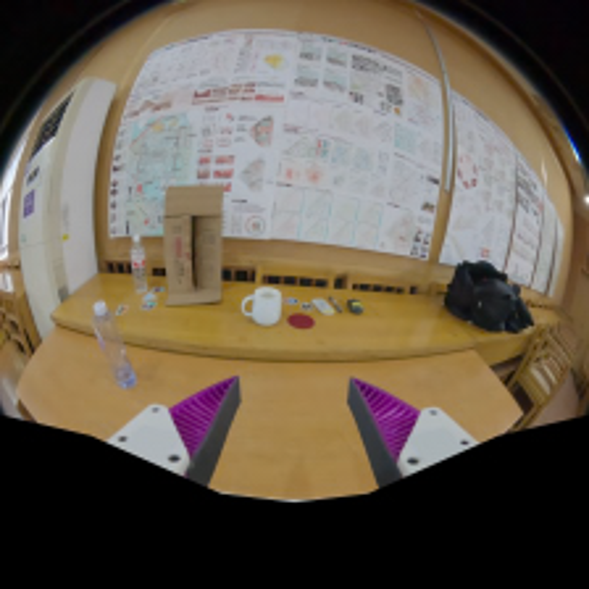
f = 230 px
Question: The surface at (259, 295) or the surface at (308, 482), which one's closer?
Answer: The nearer one is the surface at (308, 482).

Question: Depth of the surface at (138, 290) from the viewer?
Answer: The depth is 30.2 in.

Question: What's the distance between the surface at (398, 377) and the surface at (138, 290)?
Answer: They're about 39.1 in apart.

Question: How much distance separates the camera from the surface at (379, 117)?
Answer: The surface at (379, 117) sits about 29.8 in away.

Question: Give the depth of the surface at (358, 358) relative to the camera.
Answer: Maybe 26.4 in.

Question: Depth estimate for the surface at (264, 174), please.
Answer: 33.3 in from the camera.

